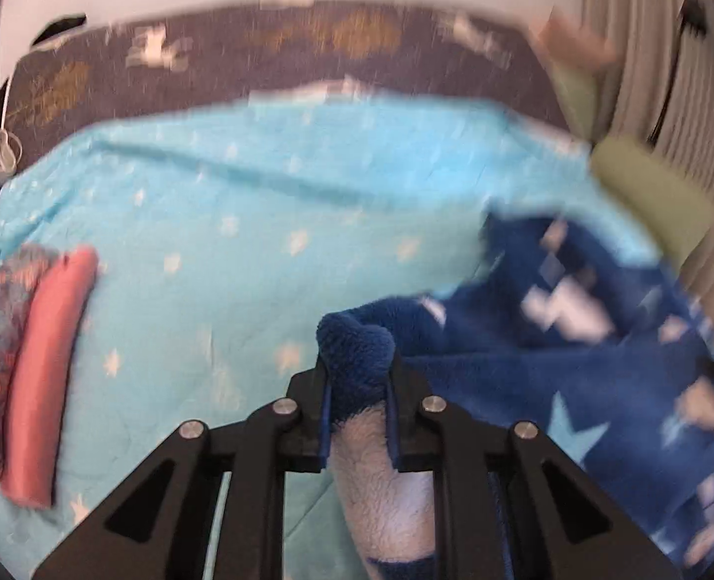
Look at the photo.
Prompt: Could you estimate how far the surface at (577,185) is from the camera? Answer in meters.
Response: 0.607 m

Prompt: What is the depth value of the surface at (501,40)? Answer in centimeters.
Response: 66.2 cm

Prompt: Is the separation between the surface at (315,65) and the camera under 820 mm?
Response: yes

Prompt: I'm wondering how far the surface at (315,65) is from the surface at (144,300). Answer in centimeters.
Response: 65.3 cm

